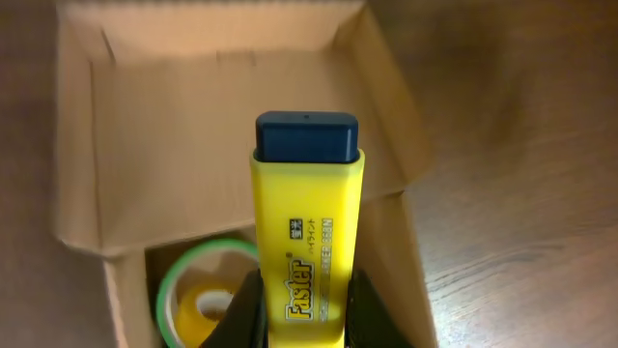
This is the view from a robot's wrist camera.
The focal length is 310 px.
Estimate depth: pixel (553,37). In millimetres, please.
about 422 mm

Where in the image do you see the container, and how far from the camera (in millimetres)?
(193,106), 212 mm

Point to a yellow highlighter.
(308,222)

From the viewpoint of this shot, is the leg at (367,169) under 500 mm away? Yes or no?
The camera can't see the leg from here.

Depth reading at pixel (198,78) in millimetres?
about 221 mm

